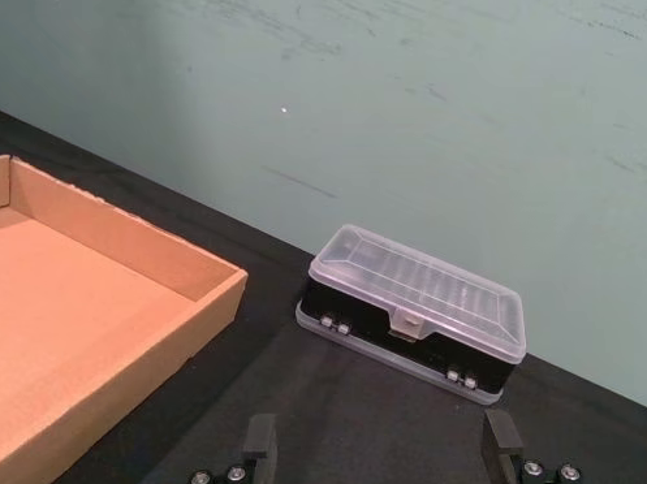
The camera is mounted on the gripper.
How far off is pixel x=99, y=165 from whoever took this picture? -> 0.483 m
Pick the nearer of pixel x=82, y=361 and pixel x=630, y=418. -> pixel x=82, y=361
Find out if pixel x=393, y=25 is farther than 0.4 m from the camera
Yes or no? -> yes
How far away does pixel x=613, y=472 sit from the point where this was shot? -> 0.326 m
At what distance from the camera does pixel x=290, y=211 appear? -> 0.756 m
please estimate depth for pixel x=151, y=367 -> 0.258 m
